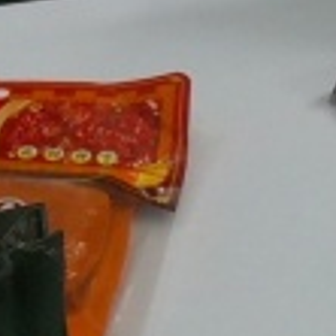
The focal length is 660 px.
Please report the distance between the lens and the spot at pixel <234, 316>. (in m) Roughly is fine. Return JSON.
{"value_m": 0.23}
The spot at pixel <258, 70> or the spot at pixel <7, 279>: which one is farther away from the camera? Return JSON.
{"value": "spot at pixel <258, 70>"}
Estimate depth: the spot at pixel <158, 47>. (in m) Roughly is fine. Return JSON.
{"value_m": 0.44}
